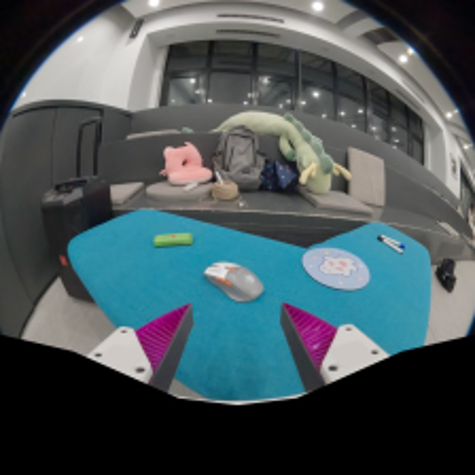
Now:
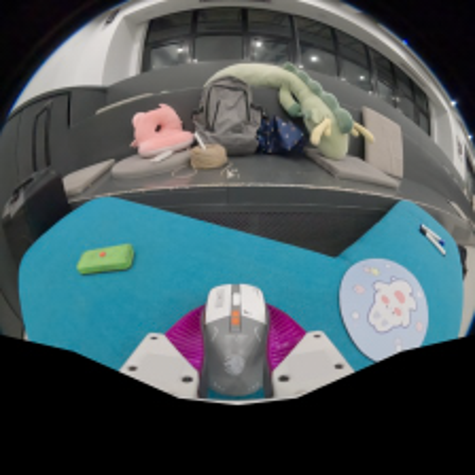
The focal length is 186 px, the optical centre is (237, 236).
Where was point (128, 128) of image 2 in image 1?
[158, 158]
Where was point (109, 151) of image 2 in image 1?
[138, 174]
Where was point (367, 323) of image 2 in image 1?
[318, 270]
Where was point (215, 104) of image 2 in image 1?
[230, 150]
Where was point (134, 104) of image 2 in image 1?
[163, 138]
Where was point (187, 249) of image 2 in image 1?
[223, 238]
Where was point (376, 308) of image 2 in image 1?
[324, 265]
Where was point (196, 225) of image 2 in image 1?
[225, 229]
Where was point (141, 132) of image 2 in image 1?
[171, 164]
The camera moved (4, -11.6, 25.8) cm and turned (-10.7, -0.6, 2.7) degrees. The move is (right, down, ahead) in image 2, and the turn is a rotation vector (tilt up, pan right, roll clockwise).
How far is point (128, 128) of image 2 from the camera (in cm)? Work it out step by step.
Match in image 1: (158, 158)
Lens distortion: too large to triangulate
Depth ≈ 82.6 cm
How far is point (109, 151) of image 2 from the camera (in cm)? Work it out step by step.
Match in image 1: (138, 174)
Lens distortion: too large to triangulate
Depth ≈ 88.0 cm
